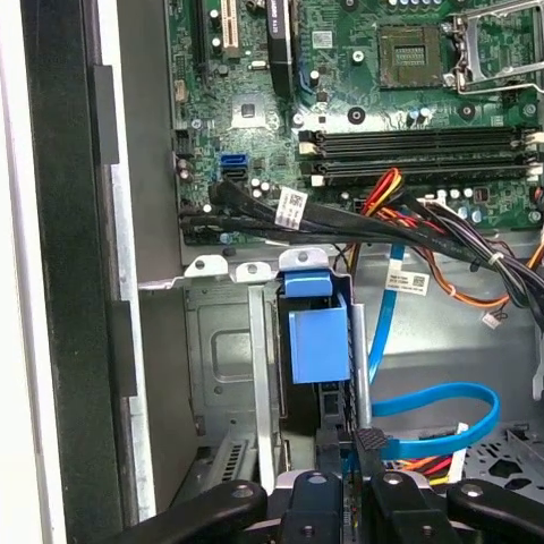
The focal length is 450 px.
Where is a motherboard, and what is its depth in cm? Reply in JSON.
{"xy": [309, 96], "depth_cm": 29.5}
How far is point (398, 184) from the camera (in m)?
0.237
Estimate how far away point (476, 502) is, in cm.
10.4
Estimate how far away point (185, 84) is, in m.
0.289
